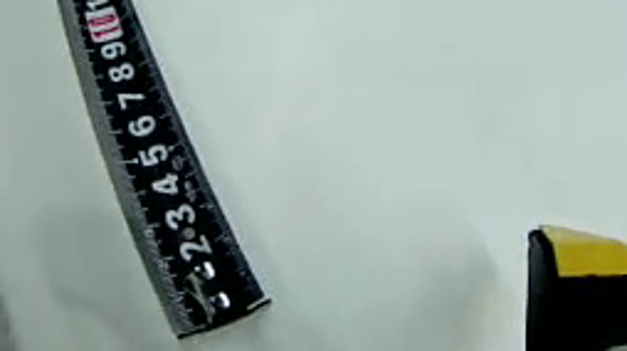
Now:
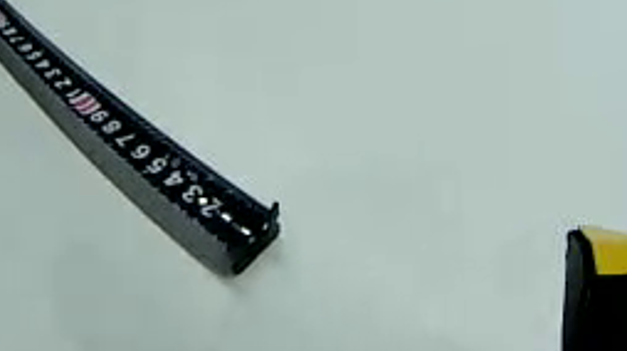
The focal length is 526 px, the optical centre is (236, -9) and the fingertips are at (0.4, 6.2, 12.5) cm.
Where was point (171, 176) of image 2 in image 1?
[165, 179]
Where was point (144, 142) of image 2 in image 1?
[151, 112]
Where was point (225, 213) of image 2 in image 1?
[208, 264]
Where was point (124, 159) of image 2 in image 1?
[116, 133]
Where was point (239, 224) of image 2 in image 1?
[218, 286]
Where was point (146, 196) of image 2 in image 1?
[126, 198]
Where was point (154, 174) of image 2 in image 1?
[145, 168]
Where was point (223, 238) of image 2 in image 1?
[188, 303]
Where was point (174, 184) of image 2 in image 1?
[164, 192]
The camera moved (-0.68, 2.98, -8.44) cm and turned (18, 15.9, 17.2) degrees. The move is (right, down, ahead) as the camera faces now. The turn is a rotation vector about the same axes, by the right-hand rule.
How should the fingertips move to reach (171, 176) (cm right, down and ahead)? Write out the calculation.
Same point in image 1: (165, 179)
Lens distortion: small
With the camera's turn undone = (165, 179) rotated by (-18, -15.9, -17.2) degrees = (84, 463)
Parallax in y = 463 − 176 = 287 px
Pixels from centre = 463 − (-9) = 472 px
Depth = (focal length × move down − pixels from centre × move ahead) / parallax = (526 × 2.98 − 472 × (-8.44)) / 287 = (1567.48 − (-3983.68)) / 287 = 5551.16 / 287 = 19.3 cm
Right of the camera ≈ -2.5 cm
Down from the camera ≈ 7.2 cm
From the fingertips = (right, down, depth) − fingertips = (-2.5, 7.2, 19.3) − (0.4, 6.2, 12.5) = (-2.9, 1.0, 6.8) cm
Is that point where the fingertips would close? no
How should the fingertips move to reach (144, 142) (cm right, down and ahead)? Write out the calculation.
Same point in image 1: (151, 112)
Lens distortion: small
With the camera's turn undone = (151, 112) rotated by (-18, -15.9, -17.2) degrees = (45, 377)
Parallax in y = 377 − 142 = 235 px
Pixels from centre = 377 − (-9) = 386 px
Depth = (focal length × move down − pixels from centre × move ahead) / parallax = (526 × 2.98 − 386 × (-8.44)) / 235 = (1567.48 − (-3257.84)) / 235 = 4825.32 / 235 = 20.5 cm
Right of the camera ≈ -3.8 cm
Down from the camera ≈ 6.2 cm
From the fingertips = (right, down, depth) − fingertips = (-3.8, 6.2, 20.5) − (0.4, 6.2, 12.5) = (-4.2, 0.0, 8.0) cm
Is that point where the fingertips would close? no
